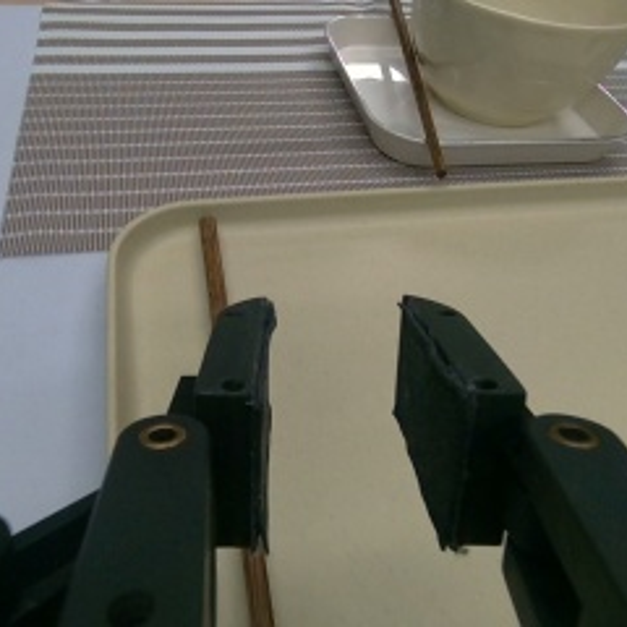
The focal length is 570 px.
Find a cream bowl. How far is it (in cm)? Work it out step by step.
Location: (518, 56)
Endpoints: (421, 62), (615, 62)
Apparent span = 615 - 421 = 194 px
Actual span ~ 9.3 cm
Depth = focal length * actual span / apparent span = 570 * 9.3 / 194 = 27.3 cm
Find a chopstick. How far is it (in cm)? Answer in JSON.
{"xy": [254, 570], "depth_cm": 14.9}
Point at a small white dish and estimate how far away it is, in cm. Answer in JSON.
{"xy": [570, 137], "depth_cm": 31.5}
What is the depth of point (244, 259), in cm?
22.9
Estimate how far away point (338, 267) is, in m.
0.23
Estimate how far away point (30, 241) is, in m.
0.23
